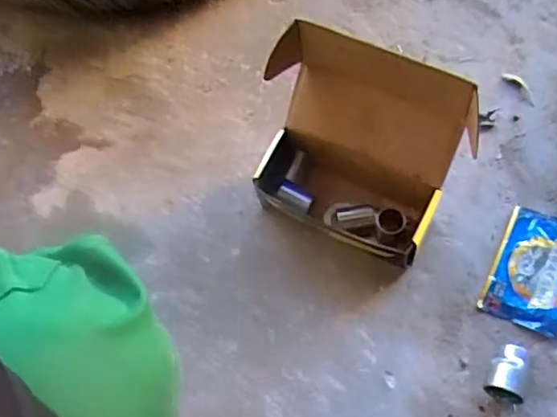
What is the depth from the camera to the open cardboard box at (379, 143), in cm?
56.0
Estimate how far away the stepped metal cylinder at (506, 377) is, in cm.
55.6
